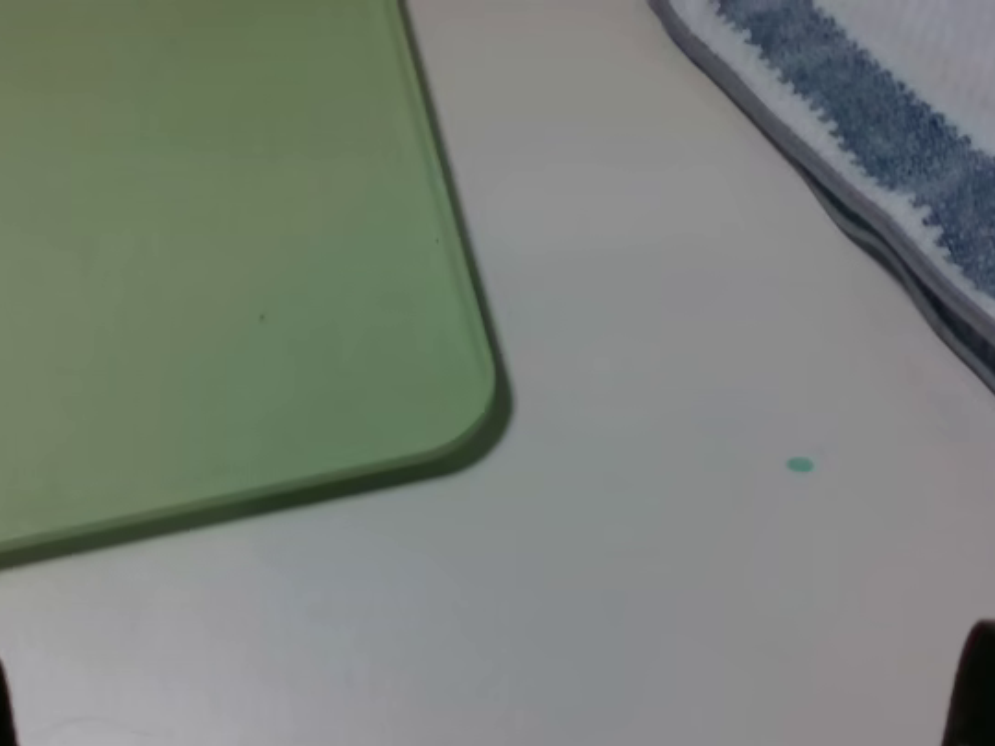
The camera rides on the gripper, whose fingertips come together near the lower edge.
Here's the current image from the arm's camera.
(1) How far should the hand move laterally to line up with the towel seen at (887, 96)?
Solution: 19 cm to the right
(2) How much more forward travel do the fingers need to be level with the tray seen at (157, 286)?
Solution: 34 cm
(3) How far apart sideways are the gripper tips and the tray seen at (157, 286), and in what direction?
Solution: 11 cm to the left
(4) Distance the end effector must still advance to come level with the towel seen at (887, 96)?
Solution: 39 cm
